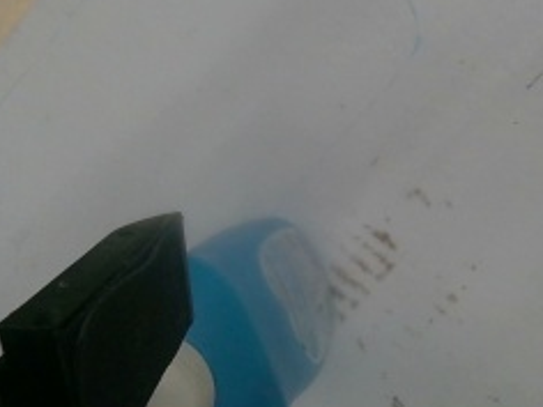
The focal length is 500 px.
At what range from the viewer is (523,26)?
0.27 metres

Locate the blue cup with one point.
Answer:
(258, 350)

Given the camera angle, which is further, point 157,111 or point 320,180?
point 157,111

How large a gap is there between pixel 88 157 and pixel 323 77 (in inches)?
6.19

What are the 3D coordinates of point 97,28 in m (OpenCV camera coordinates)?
(-0.107, -0.110, 0.331)

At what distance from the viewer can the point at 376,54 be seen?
0.29 metres

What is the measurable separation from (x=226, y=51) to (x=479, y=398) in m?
0.26

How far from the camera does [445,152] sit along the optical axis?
287 mm

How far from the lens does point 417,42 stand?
0.29 m

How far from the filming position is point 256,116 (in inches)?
12.25

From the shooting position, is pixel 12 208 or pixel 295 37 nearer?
pixel 295 37

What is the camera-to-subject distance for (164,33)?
32.2cm

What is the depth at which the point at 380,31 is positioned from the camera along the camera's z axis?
292mm

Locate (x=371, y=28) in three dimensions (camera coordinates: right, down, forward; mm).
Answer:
(61, -105, 294)

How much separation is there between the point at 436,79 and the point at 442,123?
2.7 centimetres

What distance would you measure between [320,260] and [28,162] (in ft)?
0.65

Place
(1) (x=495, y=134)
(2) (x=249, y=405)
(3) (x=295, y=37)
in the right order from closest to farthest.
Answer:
1. (2) (x=249, y=405)
2. (1) (x=495, y=134)
3. (3) (x=295, y=37)

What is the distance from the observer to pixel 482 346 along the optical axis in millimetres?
285
